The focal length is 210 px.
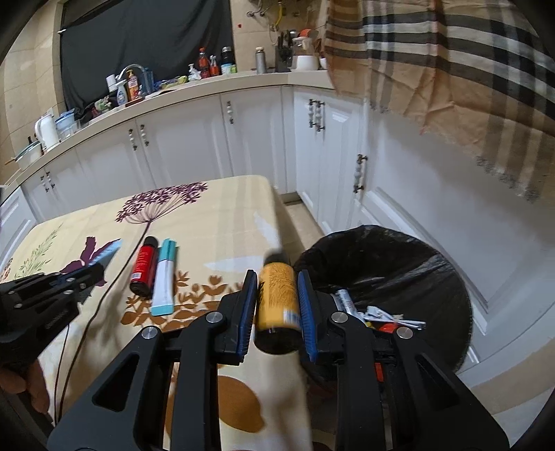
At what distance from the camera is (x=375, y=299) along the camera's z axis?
0.332 metres

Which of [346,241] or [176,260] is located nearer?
[176,260]

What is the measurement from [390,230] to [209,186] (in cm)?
30.6

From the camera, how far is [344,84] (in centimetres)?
39.1

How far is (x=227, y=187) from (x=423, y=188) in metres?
0.370

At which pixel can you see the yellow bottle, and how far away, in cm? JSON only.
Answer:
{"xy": [277, 295], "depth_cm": 10.3}

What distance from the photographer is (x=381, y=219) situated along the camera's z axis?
20.60 inches

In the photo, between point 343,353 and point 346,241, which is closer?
point 343,353

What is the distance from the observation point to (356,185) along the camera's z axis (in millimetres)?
569

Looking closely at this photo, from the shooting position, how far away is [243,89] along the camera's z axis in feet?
2.793

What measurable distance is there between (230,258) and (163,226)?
0.121 metres

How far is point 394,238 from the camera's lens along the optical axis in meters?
0.317

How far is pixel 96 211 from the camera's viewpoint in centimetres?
31.9

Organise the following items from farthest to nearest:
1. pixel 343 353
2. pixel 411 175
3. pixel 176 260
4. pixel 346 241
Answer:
1. pixel 411 175
2. pixel 346 241
3. pixel 176 260
4. pixel 343 353

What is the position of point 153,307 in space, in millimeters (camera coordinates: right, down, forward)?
(-113, 75, 162)

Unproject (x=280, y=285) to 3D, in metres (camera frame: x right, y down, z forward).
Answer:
(0.002, 0.031, 0.108)

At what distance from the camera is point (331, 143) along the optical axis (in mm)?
698

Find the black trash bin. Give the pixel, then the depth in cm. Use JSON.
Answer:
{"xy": [416, 263], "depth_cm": 29.7}

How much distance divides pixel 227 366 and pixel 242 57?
1.635 meters
